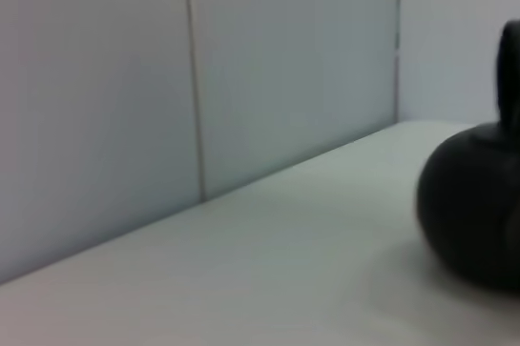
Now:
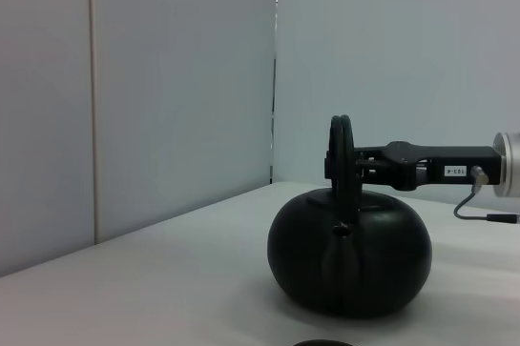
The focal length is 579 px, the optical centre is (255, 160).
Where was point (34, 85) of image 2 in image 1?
[119, 17]
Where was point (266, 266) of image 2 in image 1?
[411, 228]
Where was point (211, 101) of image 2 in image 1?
[324, 29]
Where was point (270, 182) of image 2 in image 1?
[395, 121]
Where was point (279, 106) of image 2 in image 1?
[404, 31]
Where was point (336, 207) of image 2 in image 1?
[519, 148]
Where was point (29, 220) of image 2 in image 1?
[126, 177]
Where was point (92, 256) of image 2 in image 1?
[199, 216]
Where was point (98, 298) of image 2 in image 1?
[207, 268]
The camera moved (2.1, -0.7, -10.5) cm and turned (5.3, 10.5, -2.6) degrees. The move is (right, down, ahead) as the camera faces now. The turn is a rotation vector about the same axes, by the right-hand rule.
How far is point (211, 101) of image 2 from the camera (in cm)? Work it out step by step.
In image 1: (324, 29)
Lens distortion: small
With the camera's turn undone = (324, 29) rotated by (-5.3, -10.5, 2.6) degrees = (222, 86)
Shift in y = 86 − 101 = -15 px
Pixels from centre = 86 − 160 = -74 px
Depth = (focal length × move down − pixels from centre × move ahead) / shift = (579 × (-0.7) − (-74) × (-10.5)) / (-15) = (-405.3 − 777) / (-15) = -1182.3 / (-15) = 78.8 cm
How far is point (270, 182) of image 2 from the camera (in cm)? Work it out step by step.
In image 1: (395, 121)
Lens distortion: small
With the camera's turn undone = (395, 121) rotated by (-5.3, -10.5, 2.6) degrees = (286, 179)
Shift in x = 286 − 270 = 16 px
Pixels from centre = 286 − 255 = 31 px
Depth = (focal length × move right − pixels from centre × move ahead) / shift = (579 × 2.1 − 31 × (-10.5)) / 16 = (1215.9 − (-325.5)) / 16 = 1541.4 / 16 = 96.3 cm
